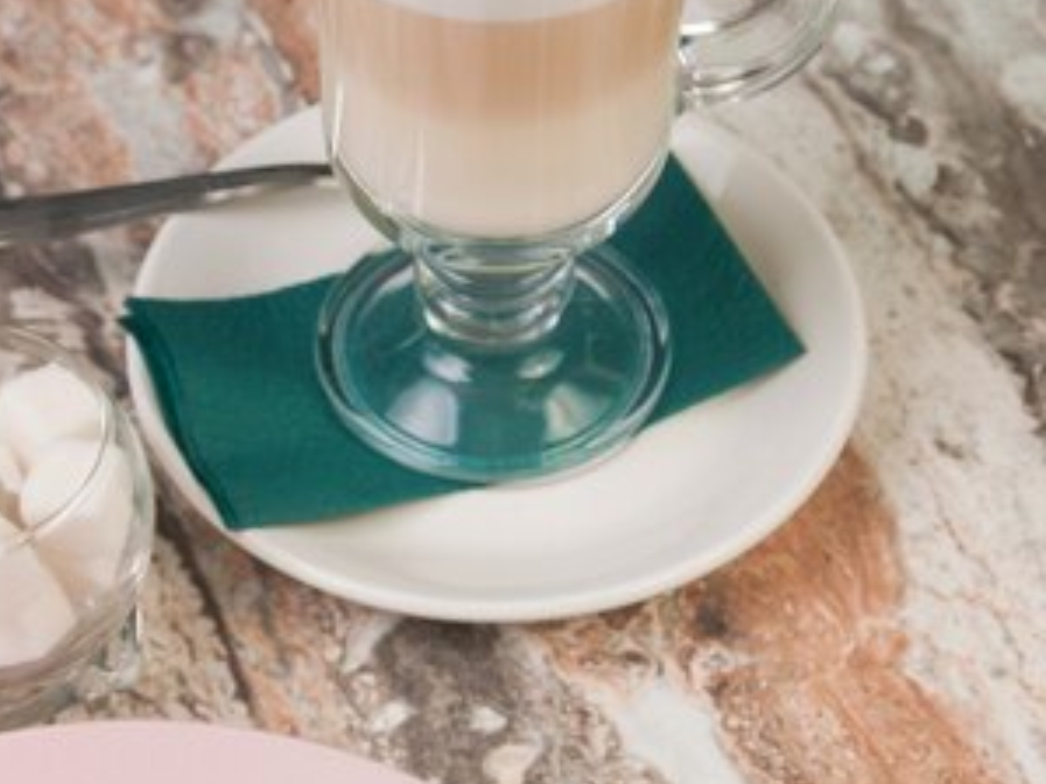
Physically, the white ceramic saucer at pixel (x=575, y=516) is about 13.9 cm in length.
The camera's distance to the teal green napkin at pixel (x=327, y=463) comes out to 82.2 cm.
